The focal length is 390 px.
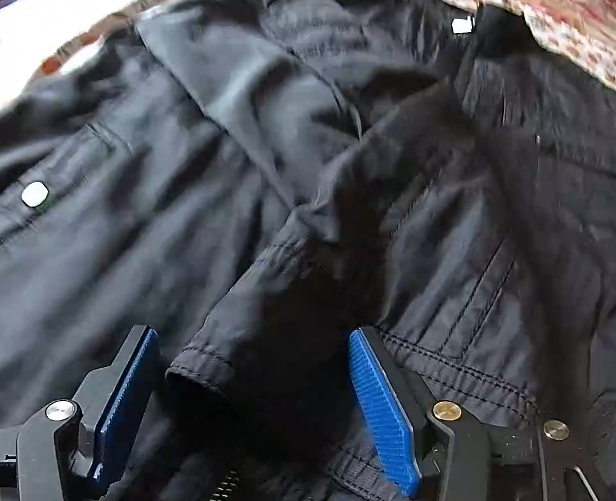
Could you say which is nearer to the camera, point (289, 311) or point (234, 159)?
point (289, 311)

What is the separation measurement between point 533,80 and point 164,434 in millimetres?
392

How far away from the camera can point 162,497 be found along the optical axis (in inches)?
4.02

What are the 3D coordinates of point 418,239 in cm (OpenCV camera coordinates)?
(4.4, -0.4, 15.0)

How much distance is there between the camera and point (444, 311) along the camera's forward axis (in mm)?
129

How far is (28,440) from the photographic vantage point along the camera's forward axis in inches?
2.20

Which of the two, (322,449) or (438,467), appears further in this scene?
(322,449)

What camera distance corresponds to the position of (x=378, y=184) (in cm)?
15.5

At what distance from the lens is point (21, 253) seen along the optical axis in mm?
141

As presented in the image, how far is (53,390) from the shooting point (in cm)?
11.1

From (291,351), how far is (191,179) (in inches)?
3.76

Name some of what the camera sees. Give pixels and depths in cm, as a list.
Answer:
- jacket [193,182]: 17.0 cm

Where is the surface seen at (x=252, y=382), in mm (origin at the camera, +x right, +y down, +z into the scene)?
(-15, 38, 108)

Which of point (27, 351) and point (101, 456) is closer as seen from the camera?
point (101, 456)

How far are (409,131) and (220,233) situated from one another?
9.5 centimetres

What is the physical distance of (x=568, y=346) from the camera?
0.137 meters

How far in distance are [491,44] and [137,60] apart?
30.1 centimetres

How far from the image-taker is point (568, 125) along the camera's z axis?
0.269 m
